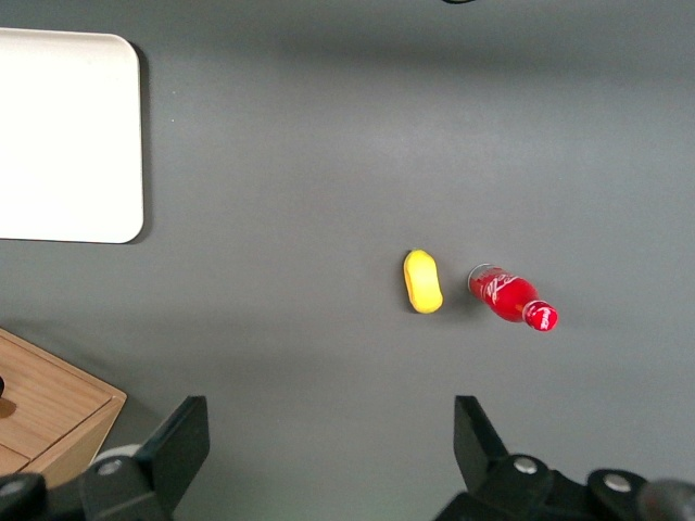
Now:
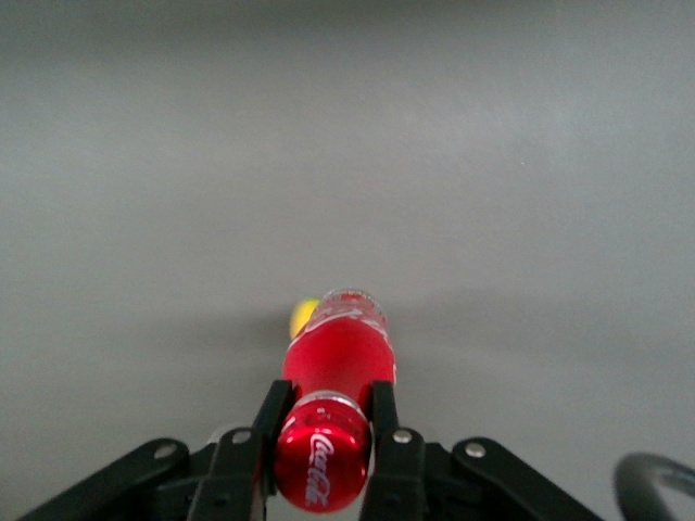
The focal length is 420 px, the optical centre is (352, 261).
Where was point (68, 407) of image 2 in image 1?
[211, 312]
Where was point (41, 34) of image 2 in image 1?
[242, 33]
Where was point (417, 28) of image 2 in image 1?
[508, 80]
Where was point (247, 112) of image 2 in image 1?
[385, 115]
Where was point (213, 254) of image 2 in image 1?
[344, 211]
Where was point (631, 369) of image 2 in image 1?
[605, 320]
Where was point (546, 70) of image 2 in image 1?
[583, 122]
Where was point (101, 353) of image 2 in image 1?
[245, 273]
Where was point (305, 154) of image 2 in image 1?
[421, 151]
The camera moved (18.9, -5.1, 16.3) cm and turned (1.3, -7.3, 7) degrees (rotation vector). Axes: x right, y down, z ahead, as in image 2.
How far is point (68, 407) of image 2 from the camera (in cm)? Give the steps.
Match in image 1: (211, 312)
Lens distortion: small
Without the rotation = (211, 312) rotated by (-1.3, 7.3, -7) degrees = (275, 333)
Shift in x = 275 - 68 = 207 px
Pixels from centre = 275 - 352 = -77 px
Depth = (focal length · move right - pixels from centre · move ahead) / shift = (420 · 18.9 - (-77) · 16.3) / 207 = (7938 - (-1255.1)) / 207 = 9193.1 / 207 = 44.4 cm
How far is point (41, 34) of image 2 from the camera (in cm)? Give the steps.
Match in image 1: (242, 33)
Lens distortion: small
Without the rotation = (242, 33) rotated by (-1.3, 7.3, -7) degrees = (273, 63)
Shift in x = 273 - 41 = 232 px
Pixels from centre = 273 - 352 = -79 px
Depth = (focal length · move right - pixels from centre · move ahead) / shift = (420 · 18.9 - (-79) · 16.3) / 232 = (7938 - (-1287.7)) / 232 = 9225.7 / 232 = 39.8 cm
